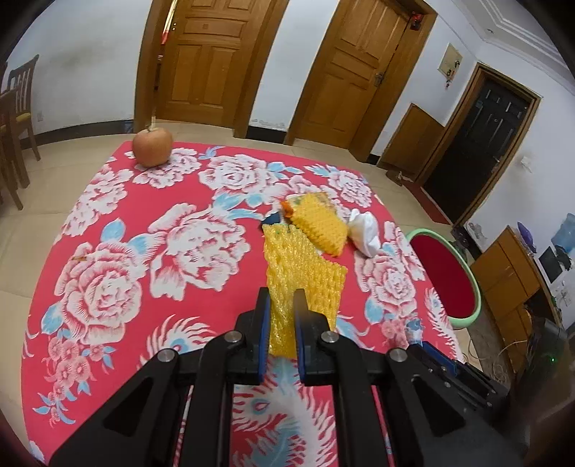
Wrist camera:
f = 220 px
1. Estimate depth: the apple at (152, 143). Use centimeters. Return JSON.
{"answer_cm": 26.6}
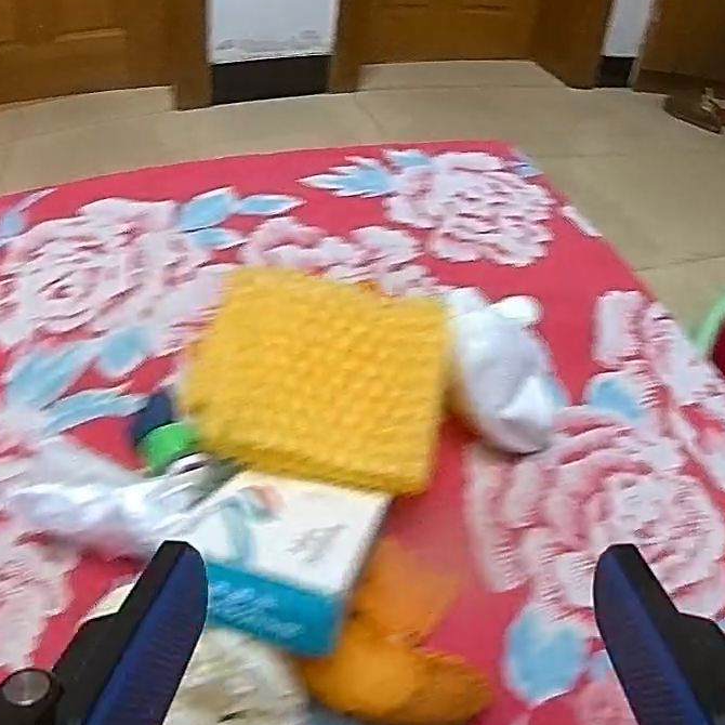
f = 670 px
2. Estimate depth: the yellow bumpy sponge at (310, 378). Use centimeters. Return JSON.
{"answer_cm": 22.6}
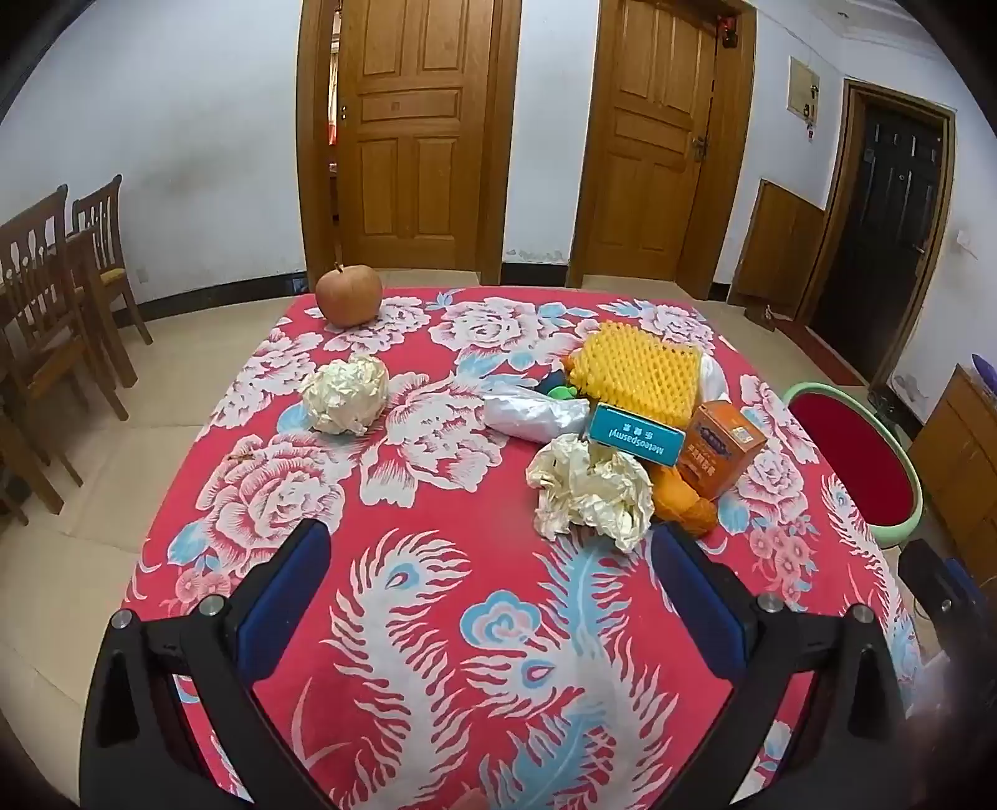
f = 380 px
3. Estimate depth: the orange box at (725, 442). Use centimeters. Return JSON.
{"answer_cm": 20.4}
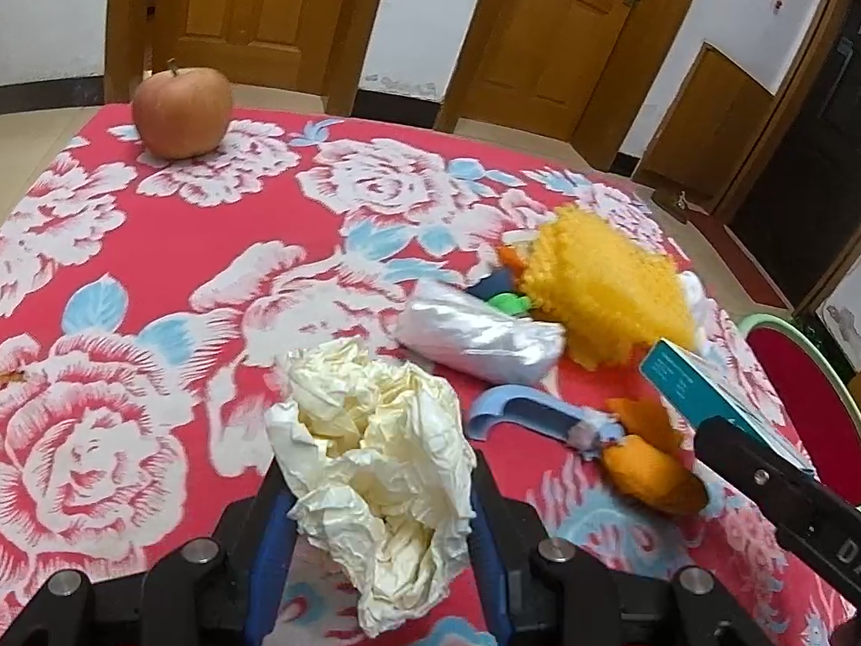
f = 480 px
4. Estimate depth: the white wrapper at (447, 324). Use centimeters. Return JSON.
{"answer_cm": 19.9}
